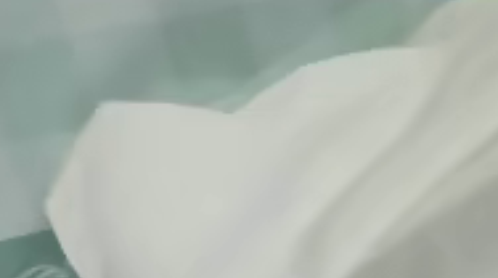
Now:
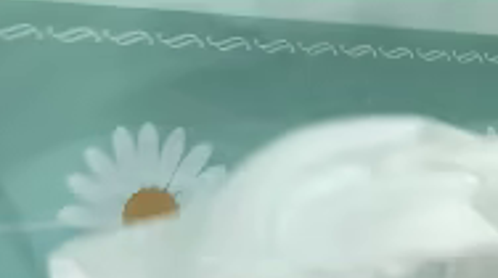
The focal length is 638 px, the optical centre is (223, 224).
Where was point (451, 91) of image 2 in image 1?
out of view
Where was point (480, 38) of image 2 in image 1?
out of view
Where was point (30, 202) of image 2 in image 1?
out of view
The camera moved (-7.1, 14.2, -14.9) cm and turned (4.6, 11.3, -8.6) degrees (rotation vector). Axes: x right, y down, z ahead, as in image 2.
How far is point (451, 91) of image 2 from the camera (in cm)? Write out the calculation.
Match in image 1: out of view, so can't triangulate
Depth ≈ 50.8 cm
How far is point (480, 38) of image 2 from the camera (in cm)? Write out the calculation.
Match in image 1: out of view, so can't triangulate
Depth ≈ 51.6 cm
